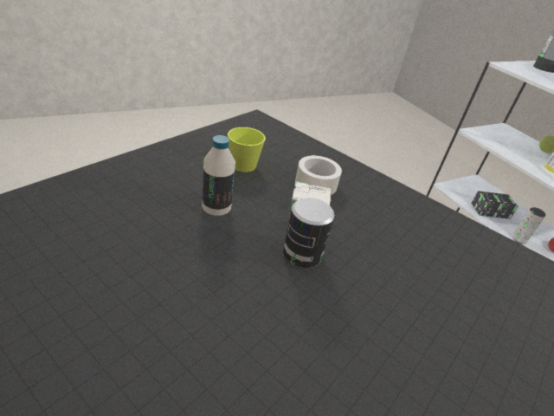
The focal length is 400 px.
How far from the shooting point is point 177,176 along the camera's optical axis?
0.894 m

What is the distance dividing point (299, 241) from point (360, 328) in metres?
0.171

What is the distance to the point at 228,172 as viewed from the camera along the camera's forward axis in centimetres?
75.4

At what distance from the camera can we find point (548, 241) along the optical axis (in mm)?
1503

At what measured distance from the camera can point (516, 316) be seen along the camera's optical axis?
70.4 centimetres

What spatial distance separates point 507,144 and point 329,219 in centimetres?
118.4

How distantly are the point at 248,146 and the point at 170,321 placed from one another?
43.7 cm

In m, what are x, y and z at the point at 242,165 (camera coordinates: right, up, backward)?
(-0.080, 0.098, -0.934)

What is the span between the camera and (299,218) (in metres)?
0.663

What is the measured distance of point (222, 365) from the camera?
0.553 m

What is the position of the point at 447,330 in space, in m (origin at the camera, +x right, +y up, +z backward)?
(0.282, -0.202, -0.658)

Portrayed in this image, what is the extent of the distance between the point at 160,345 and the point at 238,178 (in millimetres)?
452

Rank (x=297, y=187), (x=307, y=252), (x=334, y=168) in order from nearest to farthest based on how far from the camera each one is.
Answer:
(x=307, y=252) → (x=297, y=187) → (x=334, y=168)

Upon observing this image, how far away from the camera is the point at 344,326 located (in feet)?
2.082

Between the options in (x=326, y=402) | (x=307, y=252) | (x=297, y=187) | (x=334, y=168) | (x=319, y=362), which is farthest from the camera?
(x=334, y=168)

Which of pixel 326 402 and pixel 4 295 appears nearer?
pixel 326 402

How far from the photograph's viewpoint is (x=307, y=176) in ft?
2.922

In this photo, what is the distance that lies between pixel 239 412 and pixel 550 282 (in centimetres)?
66.3

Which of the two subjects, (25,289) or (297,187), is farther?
(297,187)

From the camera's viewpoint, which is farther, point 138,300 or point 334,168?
point 334,168

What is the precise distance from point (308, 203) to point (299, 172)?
0.755 feet

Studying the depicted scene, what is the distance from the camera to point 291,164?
100.7 centimetres

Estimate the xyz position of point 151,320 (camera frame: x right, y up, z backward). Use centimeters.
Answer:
(-18.7, -16.7, -59.3)
